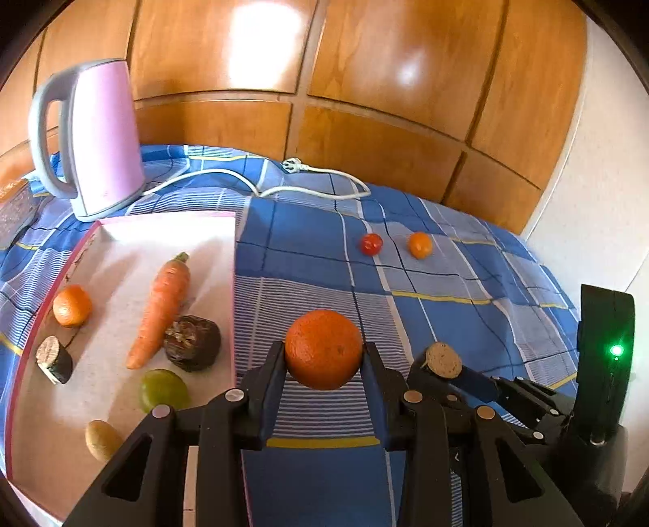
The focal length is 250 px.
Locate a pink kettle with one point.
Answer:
(95, 135)

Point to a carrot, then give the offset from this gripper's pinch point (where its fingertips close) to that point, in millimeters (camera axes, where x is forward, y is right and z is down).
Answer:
(162, 305), offset (26, -118, -18)

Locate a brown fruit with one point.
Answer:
(101,439)

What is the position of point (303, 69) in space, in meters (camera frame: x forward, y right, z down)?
(0.329, -0.035, -0.386)

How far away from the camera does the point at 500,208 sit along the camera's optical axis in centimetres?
55.6

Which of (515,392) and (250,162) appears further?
(250,162)

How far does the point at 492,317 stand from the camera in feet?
0.863

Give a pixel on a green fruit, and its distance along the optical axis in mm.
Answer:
(164,390), 109 mm

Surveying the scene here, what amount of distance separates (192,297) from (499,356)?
1.016ft

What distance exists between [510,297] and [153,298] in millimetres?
451

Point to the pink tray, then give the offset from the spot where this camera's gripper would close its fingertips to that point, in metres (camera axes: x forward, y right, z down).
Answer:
[121,239], offset (0.090, -0.237, -0.085)

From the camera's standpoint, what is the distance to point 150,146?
35.9cm

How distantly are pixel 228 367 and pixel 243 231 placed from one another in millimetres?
176

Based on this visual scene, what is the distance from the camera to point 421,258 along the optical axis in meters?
0.324

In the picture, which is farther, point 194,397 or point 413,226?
point 413,226

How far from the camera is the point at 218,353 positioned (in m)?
0.163

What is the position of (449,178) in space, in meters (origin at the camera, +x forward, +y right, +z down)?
(0.498, 0.301, -0.247)

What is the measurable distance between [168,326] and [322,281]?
0.153m

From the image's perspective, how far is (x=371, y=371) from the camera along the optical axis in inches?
3.72

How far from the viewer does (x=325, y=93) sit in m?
0.364

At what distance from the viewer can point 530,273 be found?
40.4 cm

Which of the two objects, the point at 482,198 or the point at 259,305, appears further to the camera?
the point at 482,198

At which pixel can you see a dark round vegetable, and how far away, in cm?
(192, 343), 14.1 cm
